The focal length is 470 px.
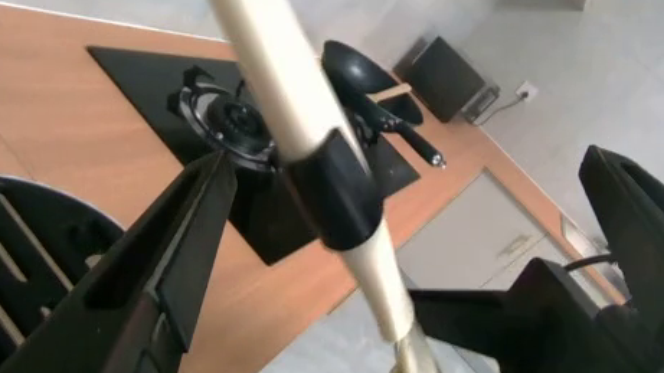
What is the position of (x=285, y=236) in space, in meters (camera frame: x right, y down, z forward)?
(-0.061, 0.069, 0.648)

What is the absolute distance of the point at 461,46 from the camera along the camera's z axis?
179.3 cm

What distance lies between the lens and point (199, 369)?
1.387 ft

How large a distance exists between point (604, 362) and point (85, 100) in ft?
1.921

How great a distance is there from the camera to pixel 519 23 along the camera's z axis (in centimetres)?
167.6

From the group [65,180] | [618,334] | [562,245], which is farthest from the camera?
[562,245]

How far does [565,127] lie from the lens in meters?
1.641

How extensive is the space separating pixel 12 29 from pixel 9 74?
0.289 feet

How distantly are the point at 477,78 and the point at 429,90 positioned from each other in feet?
0.548

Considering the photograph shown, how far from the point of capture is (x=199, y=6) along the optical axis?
0.832 m

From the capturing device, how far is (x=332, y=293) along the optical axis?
0.631 m

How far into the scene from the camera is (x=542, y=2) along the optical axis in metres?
1.629

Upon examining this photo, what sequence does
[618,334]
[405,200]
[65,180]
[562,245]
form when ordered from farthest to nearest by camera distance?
[562,245]
[405,200]
[65,180]
[618,334]

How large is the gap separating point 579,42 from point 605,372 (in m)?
1.729

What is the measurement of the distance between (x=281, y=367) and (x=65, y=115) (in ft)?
3.672

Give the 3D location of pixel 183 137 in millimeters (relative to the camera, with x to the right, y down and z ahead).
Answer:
(-195, -65, 643)

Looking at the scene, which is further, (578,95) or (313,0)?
(578,95)

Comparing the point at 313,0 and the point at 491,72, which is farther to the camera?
the point at 491,72

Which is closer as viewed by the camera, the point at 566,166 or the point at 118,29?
the point at 118,29

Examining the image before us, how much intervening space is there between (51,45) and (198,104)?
18.8 centimetres

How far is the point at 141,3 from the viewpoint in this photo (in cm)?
75.7

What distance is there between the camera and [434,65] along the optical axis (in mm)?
1562

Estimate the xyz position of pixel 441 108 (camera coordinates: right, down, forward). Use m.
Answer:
(0.371, -0.263, 1.560)
